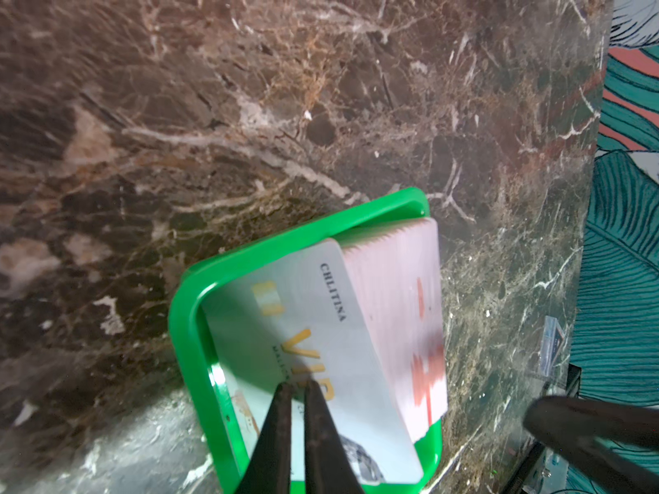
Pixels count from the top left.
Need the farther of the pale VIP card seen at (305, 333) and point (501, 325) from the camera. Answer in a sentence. Between point (501, 325) and the pale VIP card seen at (305, 333), the one that lies farther from the camera is point (501, 325).
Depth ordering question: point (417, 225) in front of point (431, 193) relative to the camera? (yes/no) yes
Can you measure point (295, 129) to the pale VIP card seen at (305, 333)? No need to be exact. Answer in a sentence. The pale VIP card seen at (305, 333) lies at a distance from point (295, 129) of about 0.08 metres.
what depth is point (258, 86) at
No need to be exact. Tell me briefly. Point (258, 86) appears at a camera distance of 0.10 metres.
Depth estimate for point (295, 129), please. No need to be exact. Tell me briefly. Looking through the camera, point (295, 129) is about 0.11 metres away.
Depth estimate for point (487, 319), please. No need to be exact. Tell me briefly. The scene depth at point (487, 319) is 0.27 metres.
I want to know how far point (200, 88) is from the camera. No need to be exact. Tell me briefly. The camera is separated from point (200, 88) by 0.09 metres.
